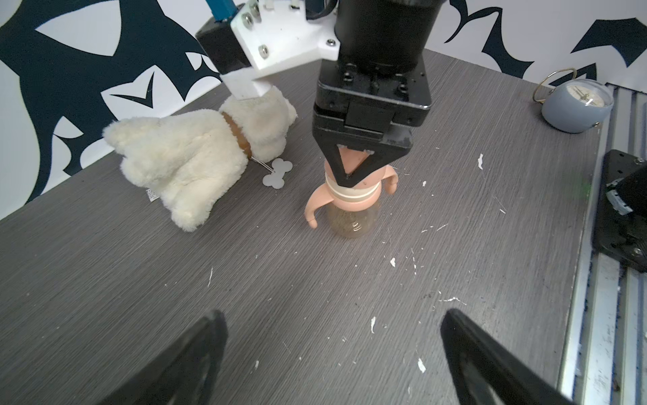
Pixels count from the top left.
Is the fluffy cream plush dog located at <182, 157> on the gripper's right or left side?
Answer: Left
Guess how far the fluffy cream plush dog located at <182, 157> is from the lens.
Answer: Roughly 27.8 centimeters
